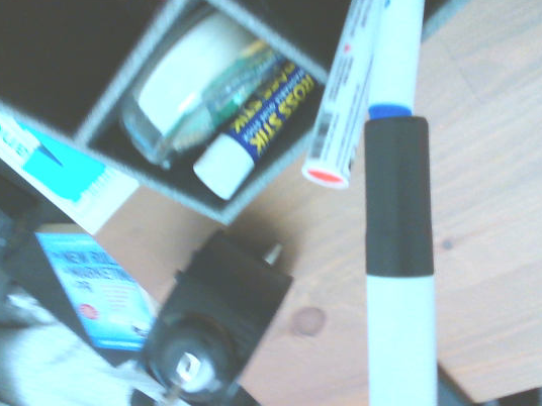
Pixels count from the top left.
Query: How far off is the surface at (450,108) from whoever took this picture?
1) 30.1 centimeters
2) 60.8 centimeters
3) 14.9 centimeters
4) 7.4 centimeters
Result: 1
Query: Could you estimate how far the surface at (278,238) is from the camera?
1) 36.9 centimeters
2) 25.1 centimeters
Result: 1
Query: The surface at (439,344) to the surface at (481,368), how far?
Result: 3.0 centimeters
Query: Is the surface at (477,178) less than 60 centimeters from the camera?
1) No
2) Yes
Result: 2
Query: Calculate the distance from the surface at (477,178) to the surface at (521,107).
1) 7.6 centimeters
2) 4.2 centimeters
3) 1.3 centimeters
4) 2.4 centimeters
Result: 2
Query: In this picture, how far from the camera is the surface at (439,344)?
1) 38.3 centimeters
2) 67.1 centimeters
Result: 1
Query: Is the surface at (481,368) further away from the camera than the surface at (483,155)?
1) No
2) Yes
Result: 2
